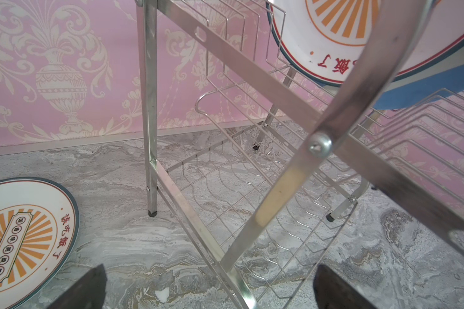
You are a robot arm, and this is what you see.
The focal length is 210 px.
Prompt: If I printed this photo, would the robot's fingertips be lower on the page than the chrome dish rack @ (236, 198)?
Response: Yes.

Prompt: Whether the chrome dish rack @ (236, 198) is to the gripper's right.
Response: Yes

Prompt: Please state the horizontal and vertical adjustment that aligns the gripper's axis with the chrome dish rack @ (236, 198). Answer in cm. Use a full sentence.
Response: The sideways and vertical offset from the gripper's axis to the chrome dish rack @ (236, 198) is 5.8cm to the right and 20.0cm down.

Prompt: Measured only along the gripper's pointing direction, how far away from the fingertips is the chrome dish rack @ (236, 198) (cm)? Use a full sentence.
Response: Counting only the direction the gripper points, the chrome dish rack @ (236, 198) is ahead of the jaw tips by 31.1cm.

